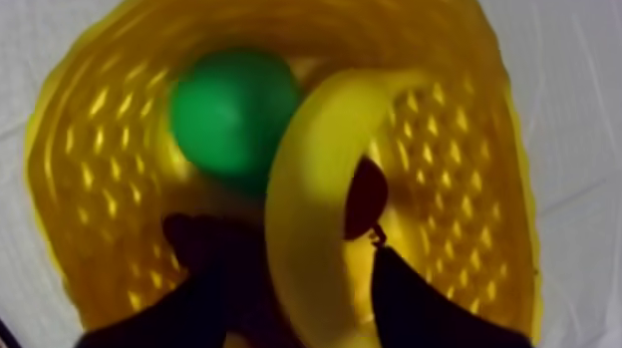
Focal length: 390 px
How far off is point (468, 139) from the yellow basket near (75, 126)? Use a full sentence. distance from the yellow basket near (75, 126) to point (468, 139) is roughly 169 millimeters
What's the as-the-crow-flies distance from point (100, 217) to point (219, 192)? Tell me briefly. Straight-line distance, point (100, 217) to point (219, 192): 63 millimeters.
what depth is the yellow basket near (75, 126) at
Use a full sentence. Along the camera's viewing axis, the yellow basket near (75, 126) is 126 millimeters out.
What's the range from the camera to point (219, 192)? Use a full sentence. The distance between the lens and point (219, 192) is 188 millimeters.
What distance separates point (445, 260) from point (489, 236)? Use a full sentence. The vector from point (445, 260) to point (489, 236) has a length of 38 millimeters.
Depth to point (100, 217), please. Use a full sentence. From the viewpoint of this photo, point (100, 217) is 139 millimeters away.
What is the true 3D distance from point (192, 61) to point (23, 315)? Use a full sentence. The estimated distance from point (23, 315) to point (192, 61) is 226 millimeters.
